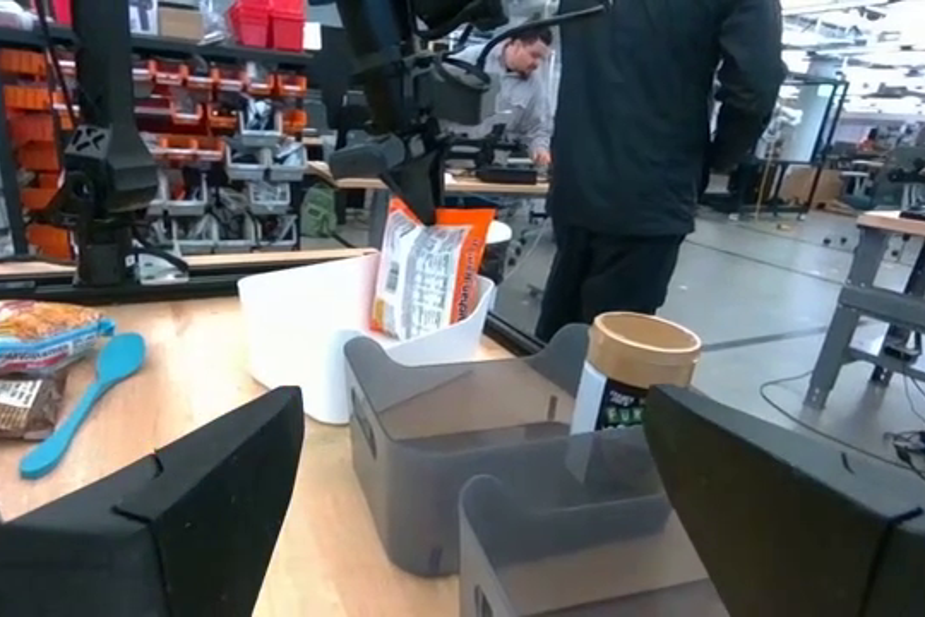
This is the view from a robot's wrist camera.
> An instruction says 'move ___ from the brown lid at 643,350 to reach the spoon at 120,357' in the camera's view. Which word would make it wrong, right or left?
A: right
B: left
A
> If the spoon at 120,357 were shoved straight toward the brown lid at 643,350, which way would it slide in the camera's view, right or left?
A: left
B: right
B
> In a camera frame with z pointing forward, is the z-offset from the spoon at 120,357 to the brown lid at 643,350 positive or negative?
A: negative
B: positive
A
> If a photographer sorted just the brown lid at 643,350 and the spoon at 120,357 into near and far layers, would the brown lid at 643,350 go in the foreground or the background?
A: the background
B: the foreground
B
